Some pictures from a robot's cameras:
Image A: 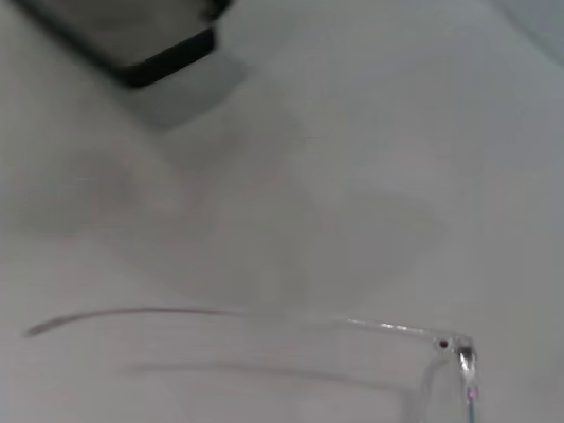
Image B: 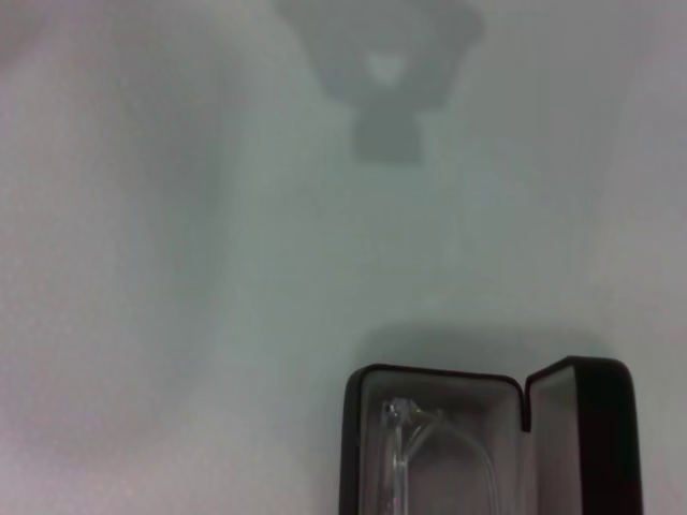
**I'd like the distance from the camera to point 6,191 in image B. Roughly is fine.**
23 centimeters.

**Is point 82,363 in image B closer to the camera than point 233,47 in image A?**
Yes.

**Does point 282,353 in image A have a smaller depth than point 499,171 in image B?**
No.

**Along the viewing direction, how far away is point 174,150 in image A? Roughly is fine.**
42 centimeters.

